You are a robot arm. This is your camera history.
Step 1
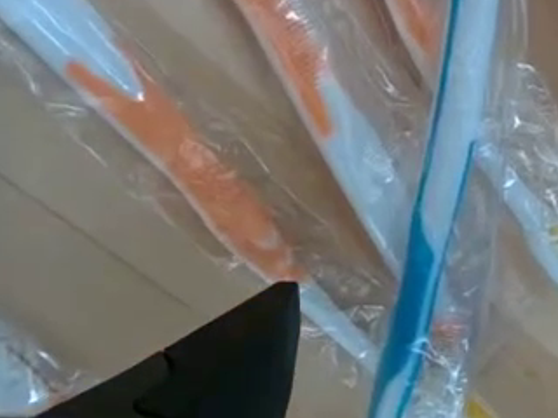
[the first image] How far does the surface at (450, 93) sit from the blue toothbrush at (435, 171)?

Best guess: 15 mm.

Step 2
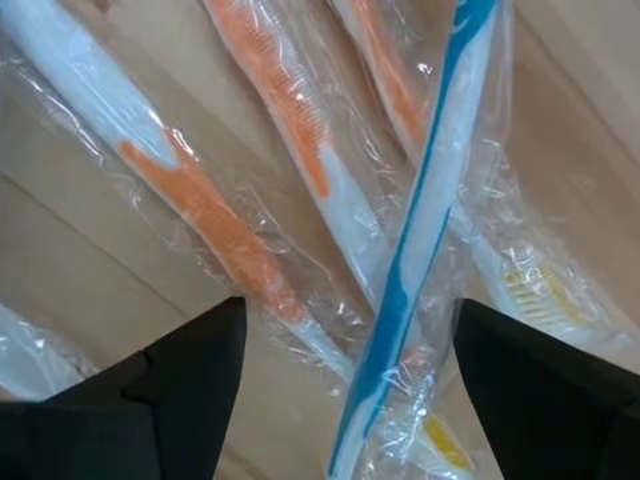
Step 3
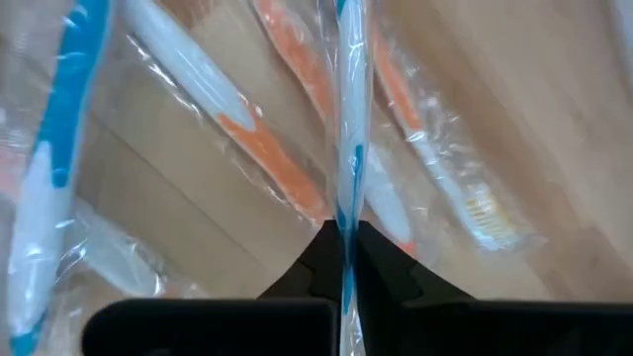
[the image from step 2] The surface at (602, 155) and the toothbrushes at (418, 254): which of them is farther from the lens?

The surface at (602, 155) is deeper.

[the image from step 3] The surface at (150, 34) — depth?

Estimated at 106 mm.

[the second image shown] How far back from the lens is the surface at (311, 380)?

Around 122 mm.

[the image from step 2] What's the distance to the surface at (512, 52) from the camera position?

The depth is 121 mm.

